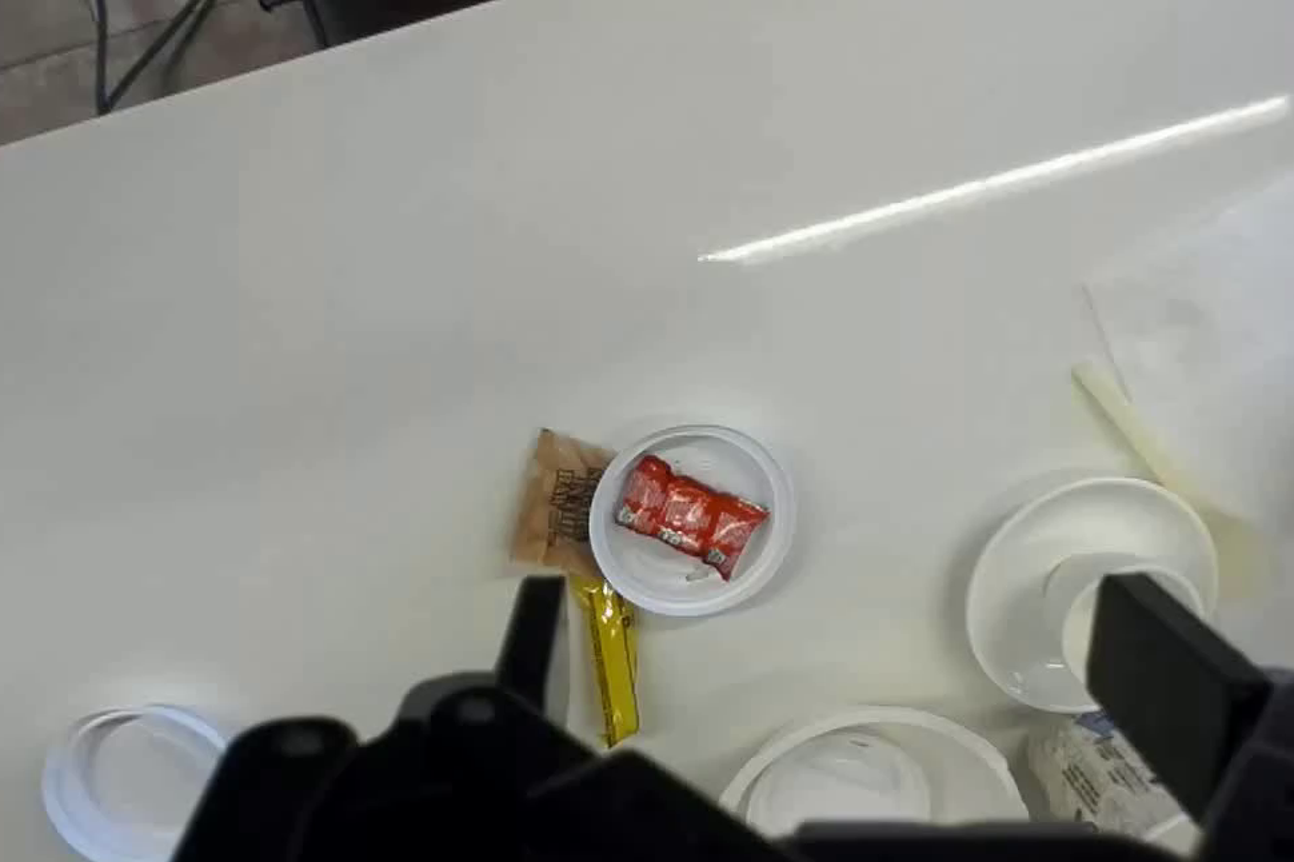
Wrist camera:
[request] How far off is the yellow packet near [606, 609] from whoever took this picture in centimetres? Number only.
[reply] 45.1
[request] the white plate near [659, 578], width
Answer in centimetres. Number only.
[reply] 9.4
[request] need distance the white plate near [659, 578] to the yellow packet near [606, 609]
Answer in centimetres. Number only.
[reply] 2.8
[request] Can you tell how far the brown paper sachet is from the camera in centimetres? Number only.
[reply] 44.1
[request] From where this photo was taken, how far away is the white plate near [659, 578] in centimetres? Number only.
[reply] 45.2
